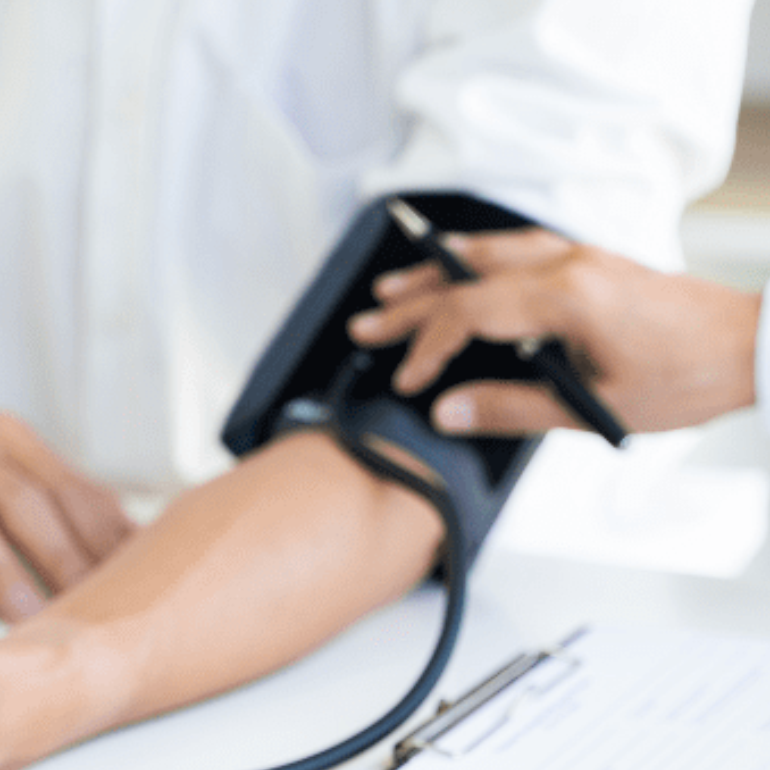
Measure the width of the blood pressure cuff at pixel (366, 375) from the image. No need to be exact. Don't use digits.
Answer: thirteen centimetres
